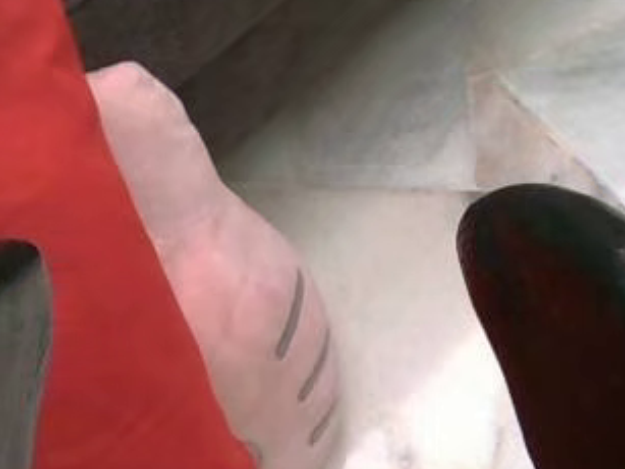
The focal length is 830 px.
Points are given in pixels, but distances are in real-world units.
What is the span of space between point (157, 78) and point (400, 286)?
0.289 m

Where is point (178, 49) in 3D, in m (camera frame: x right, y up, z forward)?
(-0.086, 0.118, 0.527)

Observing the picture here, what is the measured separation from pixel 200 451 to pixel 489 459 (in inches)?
13.08

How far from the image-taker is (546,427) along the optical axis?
0.089m

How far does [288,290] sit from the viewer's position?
542mm

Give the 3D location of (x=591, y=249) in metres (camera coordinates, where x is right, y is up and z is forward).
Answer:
(0.025, -0.002, 0.080)

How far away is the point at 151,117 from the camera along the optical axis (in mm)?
472

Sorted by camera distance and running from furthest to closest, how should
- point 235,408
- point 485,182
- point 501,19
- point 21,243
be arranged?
point 501,19
point 485,182
point 235,408
point 21,243

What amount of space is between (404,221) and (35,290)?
66.1 cm

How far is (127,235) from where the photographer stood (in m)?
0.339

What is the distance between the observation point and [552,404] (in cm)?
8.7

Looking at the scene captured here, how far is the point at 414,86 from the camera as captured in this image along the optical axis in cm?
82.1

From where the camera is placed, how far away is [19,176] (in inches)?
12.47

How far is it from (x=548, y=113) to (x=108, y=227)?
1.789 feet

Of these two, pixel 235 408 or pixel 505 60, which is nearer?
pixel 235 408

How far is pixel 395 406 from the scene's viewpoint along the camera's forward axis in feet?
2.143

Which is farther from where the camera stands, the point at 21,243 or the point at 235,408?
the point at 235,408

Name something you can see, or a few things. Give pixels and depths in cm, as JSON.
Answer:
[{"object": "pale inner cushion", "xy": [224, 296], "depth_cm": 49.5}]
